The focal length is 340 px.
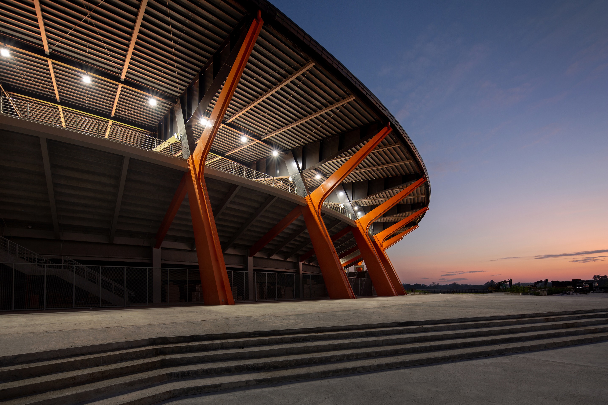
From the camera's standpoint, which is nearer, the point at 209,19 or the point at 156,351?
the point at 156,351

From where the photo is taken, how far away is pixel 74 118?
70.2 feet

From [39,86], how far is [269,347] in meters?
20.2

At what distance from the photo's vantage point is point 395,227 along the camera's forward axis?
43938 mm

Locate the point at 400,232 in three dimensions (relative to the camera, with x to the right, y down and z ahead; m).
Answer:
(15.60, 4.89, 54.81)

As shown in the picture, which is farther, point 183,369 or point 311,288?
point 311,288

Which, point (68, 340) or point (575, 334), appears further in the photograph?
point (575, 334)

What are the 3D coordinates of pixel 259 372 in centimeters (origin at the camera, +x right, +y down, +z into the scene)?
(-65, 248, 495)

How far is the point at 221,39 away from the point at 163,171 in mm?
7581

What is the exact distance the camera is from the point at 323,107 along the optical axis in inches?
811

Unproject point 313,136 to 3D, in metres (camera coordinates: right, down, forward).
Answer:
(0.66, -4.73, 24.17)

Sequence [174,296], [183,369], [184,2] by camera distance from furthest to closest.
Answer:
[174,296], [184,2], [183,369]

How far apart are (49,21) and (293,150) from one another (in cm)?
1604

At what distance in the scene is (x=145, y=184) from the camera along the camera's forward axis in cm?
1895

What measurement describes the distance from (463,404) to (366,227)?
98.8 ft

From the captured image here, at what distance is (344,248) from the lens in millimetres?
44719

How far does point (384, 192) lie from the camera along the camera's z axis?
123 feet

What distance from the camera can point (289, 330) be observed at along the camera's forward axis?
20.8 ft

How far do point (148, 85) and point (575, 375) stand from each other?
19.9 meters

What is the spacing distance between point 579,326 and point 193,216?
1498cm

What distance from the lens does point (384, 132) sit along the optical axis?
22.7m

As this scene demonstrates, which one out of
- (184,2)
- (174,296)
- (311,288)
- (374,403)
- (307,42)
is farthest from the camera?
(311,288)

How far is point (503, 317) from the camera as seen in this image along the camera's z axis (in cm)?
858
